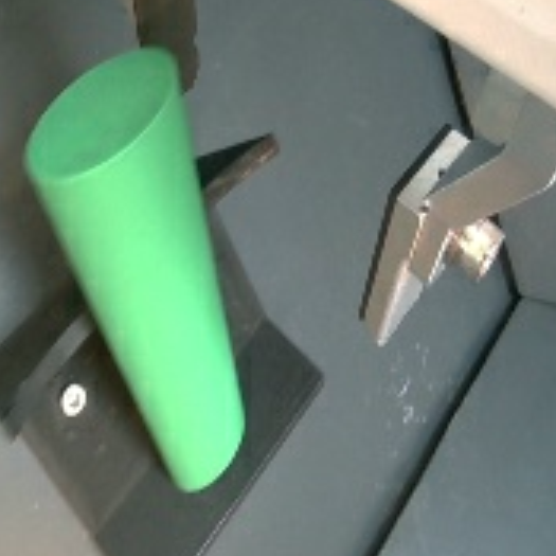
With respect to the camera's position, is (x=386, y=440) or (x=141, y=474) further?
(x=386, y=440)

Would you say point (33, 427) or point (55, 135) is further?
point (33, 427)

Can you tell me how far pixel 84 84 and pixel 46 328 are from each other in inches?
3.17

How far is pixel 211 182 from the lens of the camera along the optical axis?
0.620 feet

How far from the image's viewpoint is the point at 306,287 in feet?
0.976

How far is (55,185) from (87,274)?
0.026 m

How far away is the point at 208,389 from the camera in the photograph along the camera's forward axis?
187 millimetres

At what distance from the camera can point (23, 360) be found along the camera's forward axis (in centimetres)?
16.2

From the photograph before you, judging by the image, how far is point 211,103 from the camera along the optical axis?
0.256 m

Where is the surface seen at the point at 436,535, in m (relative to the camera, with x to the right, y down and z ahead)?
(0.105, 0.128, 0.335)

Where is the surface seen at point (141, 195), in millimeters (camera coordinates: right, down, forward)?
(-34, -15, 121)

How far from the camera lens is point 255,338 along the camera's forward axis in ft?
0.875

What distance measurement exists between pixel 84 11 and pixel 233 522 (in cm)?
20.9

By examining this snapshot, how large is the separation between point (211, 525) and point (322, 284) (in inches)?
5.07

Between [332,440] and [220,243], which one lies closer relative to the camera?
[220,243]

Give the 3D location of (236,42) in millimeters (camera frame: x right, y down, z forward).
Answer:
(-22, -94, 264)

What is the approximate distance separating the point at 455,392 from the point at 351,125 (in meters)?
0.179

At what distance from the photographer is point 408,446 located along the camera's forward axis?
14.03 inches

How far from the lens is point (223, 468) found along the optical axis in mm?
233

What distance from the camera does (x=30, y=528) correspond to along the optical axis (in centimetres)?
20.9

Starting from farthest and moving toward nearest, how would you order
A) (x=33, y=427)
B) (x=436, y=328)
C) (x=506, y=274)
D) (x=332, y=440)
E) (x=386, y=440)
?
(x=506, y=274) > (x=436, y=328) > (x=386, y=440) > (x=332, y=440) > (x=33, y=427)

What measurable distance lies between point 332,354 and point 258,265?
0.069 metres

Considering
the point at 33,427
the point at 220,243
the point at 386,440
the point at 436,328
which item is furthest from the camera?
the point at 436,328
